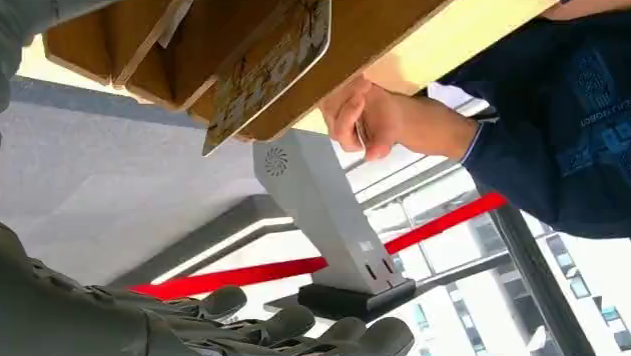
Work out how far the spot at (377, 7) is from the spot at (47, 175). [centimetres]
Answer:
201 centimeters
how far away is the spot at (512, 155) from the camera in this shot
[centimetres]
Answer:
58 centimeters
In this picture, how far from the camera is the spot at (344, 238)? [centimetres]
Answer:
115 centimeters
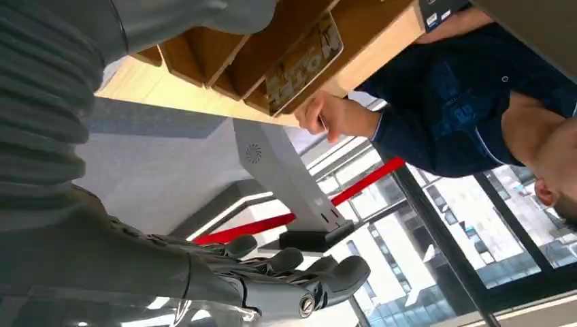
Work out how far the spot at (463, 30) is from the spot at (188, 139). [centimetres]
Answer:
160 centimeters
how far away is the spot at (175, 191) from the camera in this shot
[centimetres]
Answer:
248 centimeters
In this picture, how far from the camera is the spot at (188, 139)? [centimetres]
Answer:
186 centimeters
